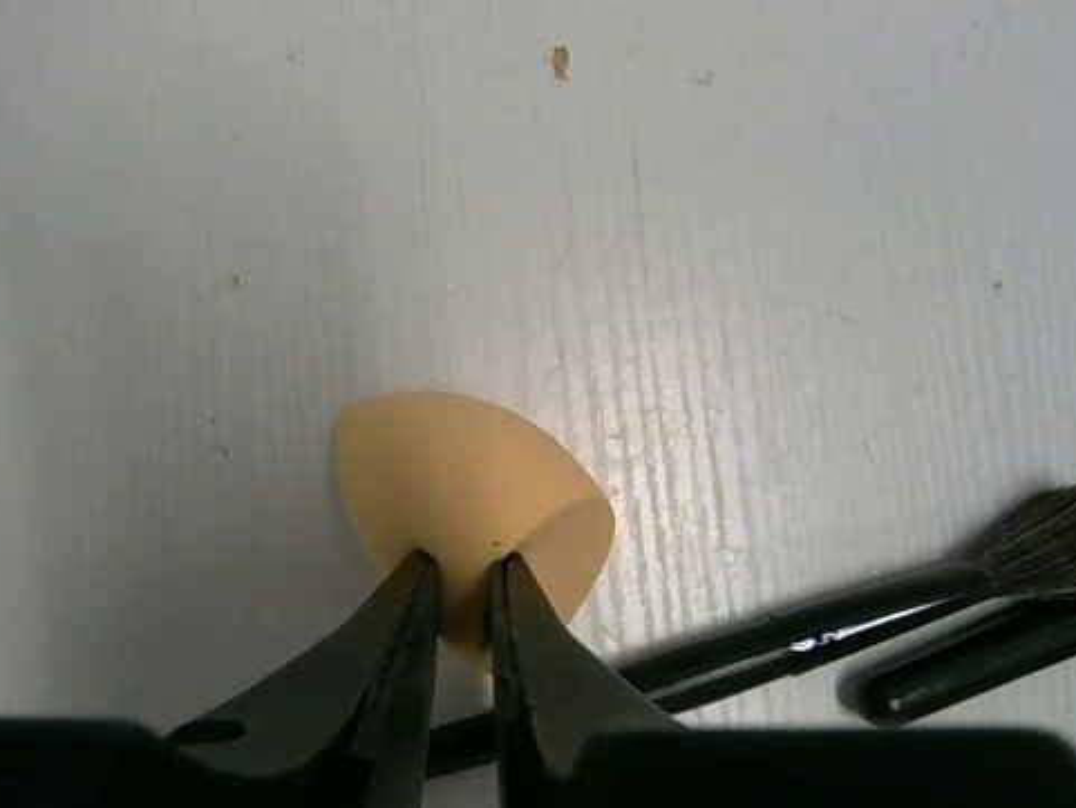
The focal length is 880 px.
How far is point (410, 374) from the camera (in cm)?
17.3
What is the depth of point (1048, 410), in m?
0.179
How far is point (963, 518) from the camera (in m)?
0.178
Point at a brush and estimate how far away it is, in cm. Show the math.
Pixel: (1021, 641)
Endpoints: (1027, 605), (1054, 664)
Size in the image = √((1054 - 1027)² + (664 - 605)²) = 65 px
Actual size ≈ 1.2 cm
Distance from the camera = focal length · actual size / size in the image = 880 · 1.2 / 65 = 16.2 cm
